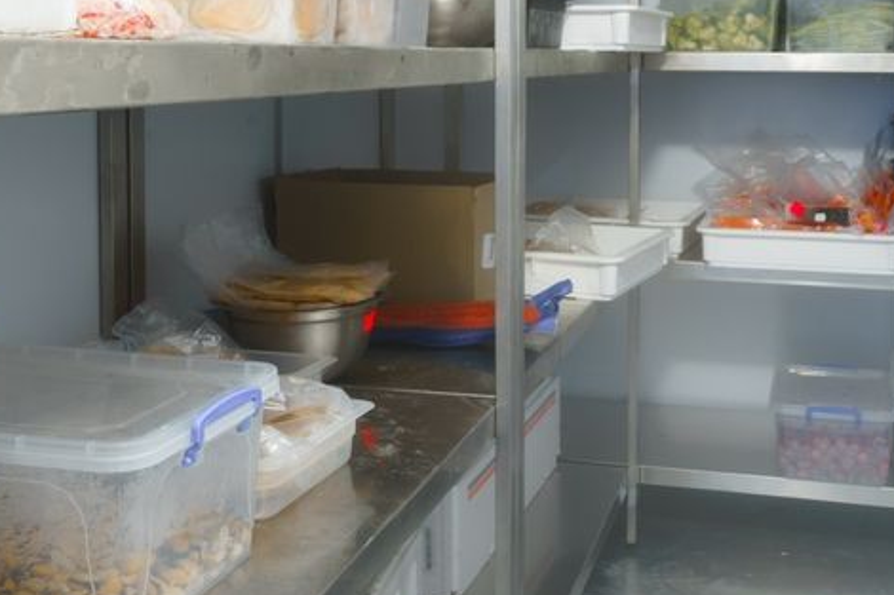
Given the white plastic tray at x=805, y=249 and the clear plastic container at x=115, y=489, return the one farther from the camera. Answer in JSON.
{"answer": "white plastic tray"}
